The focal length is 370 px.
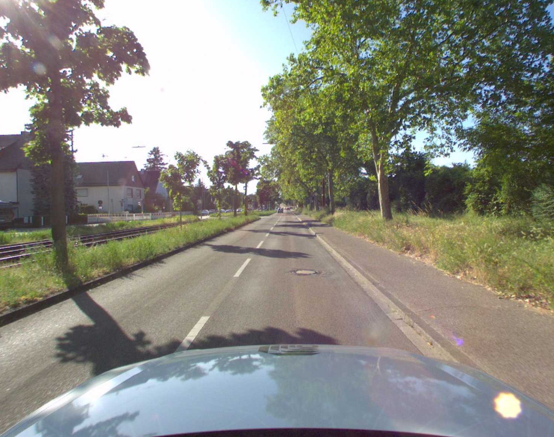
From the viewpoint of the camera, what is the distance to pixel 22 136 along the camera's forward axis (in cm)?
4543

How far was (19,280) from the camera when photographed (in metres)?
6.69

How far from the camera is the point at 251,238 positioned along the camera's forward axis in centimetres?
1862

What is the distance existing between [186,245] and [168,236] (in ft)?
2.61

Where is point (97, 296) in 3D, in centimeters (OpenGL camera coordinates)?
(-319, -136, -663)

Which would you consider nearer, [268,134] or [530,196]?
[530,196]

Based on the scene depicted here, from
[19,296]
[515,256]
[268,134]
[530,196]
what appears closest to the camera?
[19,296]

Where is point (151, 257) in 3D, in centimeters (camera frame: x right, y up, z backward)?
(-361, -109, -1070)

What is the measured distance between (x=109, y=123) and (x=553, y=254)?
10792 mm

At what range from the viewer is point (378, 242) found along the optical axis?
13491mm

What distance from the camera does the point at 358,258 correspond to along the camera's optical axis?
10322 millimetres

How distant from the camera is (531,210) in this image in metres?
14.7

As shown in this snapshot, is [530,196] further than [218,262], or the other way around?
[530,196]

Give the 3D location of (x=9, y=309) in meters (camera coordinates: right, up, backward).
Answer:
(-3.86, -1.30, -5.43)

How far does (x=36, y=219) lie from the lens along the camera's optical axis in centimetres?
3684

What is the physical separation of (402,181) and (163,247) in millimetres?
20979

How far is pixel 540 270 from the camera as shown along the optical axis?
508 centimetres

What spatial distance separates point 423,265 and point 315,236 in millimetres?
11296

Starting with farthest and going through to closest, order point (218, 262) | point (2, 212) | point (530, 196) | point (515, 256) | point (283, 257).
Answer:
point (2, 212) > point (530, 196) > point (283, 257) > point (218, 262) > point (515, 256)

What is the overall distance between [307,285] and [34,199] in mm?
43936

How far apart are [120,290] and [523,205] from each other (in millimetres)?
16013

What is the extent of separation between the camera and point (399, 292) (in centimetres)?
612

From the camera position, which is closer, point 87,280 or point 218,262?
point 87,280
